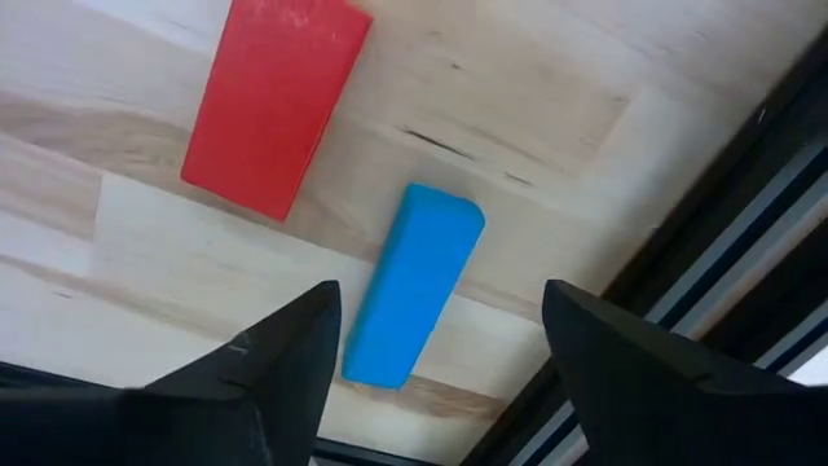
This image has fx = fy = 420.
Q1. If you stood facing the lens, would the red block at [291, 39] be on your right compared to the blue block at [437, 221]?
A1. yes

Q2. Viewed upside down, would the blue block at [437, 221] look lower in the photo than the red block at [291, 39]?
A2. no

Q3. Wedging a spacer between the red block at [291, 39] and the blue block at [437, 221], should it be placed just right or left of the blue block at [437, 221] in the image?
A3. left

